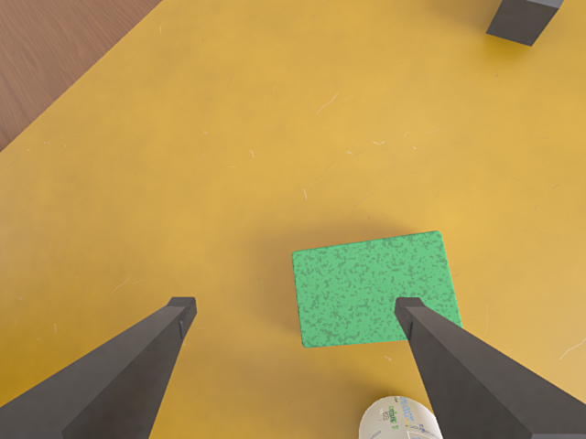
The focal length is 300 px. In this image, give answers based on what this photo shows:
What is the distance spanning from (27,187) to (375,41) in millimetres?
362

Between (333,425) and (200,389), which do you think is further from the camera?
(200,389)

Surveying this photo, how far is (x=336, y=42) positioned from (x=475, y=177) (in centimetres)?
16.0

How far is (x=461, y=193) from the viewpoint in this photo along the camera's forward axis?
0.21 metres

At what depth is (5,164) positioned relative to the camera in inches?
12.66

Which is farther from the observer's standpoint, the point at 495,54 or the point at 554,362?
the point at 495,54

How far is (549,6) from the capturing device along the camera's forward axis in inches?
7.58

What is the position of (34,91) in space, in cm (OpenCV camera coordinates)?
(-107.1, -53.3, 125.2)

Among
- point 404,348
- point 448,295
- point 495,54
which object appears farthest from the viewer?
point 495,54

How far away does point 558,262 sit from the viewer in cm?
19.4

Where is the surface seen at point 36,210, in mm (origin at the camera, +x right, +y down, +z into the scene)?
(-255, -9, 300)

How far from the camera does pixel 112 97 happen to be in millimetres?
305

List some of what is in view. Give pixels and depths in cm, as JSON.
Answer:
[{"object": "sponge", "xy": [369, 287], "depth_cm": 19.4}, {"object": "cube", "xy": [523, 19], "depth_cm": 20.8}]

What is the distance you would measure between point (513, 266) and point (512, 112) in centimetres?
11.0

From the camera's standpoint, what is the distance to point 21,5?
1373 mm

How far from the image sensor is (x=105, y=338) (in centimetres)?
25.7

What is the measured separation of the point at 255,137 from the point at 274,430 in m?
0.23

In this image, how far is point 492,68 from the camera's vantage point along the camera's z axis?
0.23m
